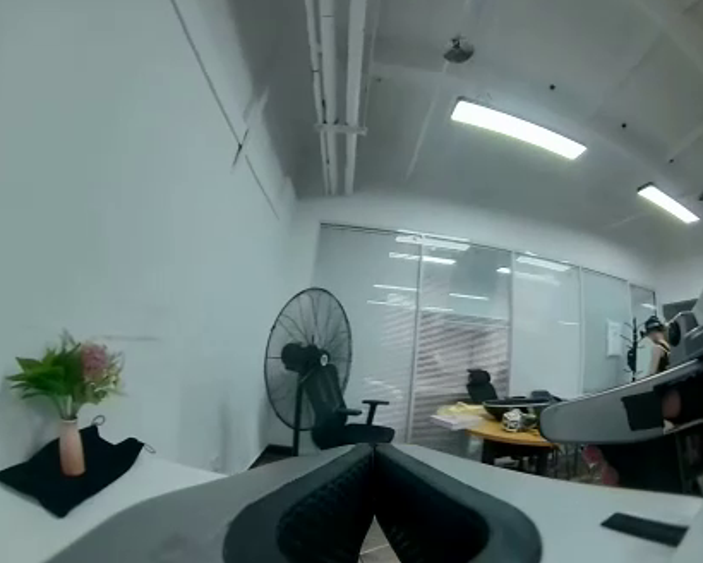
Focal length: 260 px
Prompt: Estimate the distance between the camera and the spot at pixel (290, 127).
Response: 2.25 m

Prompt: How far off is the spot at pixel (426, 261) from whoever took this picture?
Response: 2.65 m

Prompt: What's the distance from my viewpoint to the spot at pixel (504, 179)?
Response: 2.90 m

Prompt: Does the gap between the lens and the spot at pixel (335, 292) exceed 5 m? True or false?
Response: false

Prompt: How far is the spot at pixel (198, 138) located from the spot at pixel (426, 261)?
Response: 2.23 m

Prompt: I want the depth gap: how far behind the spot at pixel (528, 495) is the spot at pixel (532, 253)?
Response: 2.61 m

